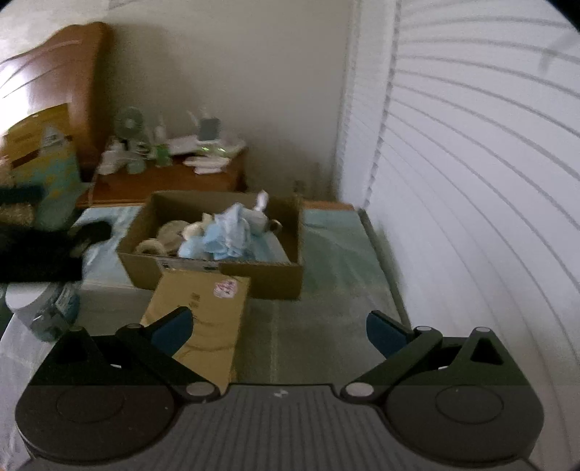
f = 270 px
i need the depth for pixel [202, 127] The distance between the camera and pixel [202, 127] comes out to 70.5 centimetres.
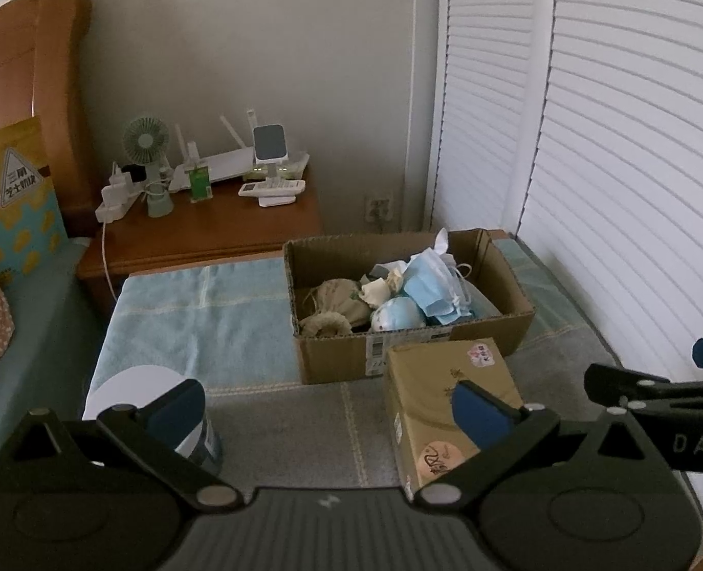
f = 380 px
i need the depth for pixel [17, 417] The distance between the camera and pixel [17, 417] comes out to 37.5 centimetres.
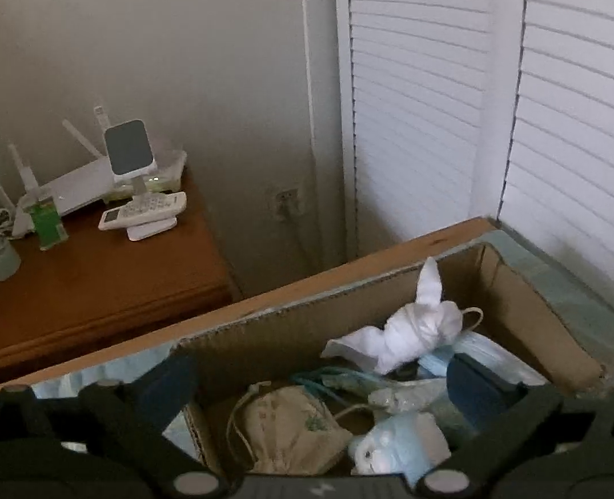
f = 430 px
i need the depth for pixel [280, 278] The distance between the camera and pixel [280, 278] comes out to 106.0 centimetres.
